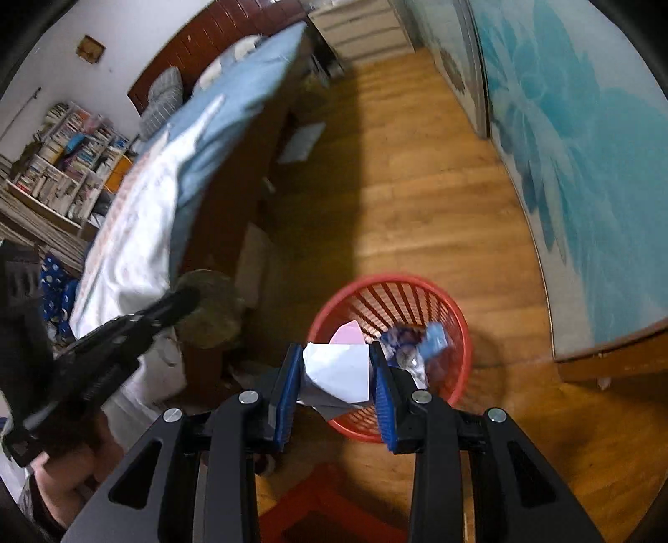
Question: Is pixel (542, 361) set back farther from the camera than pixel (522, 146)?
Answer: yes

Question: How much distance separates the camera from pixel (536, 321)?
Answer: The estimated depth of pixel (536, 321) from the camera is 48.5 cm.

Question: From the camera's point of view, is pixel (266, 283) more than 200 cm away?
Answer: no

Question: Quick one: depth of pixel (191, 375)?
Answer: Along the camera's viewing axis, pixel (191, 375) is 40.1 cm out.

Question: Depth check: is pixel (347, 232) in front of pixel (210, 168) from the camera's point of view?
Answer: no

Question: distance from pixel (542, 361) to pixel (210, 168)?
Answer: From pixel (542, 361) to pixel (210, 168) it is 87.9 cm.

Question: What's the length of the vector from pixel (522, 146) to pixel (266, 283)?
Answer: A straight line from pixel (522, 146) to pixel (266, 283) would be 89.3 cm long.

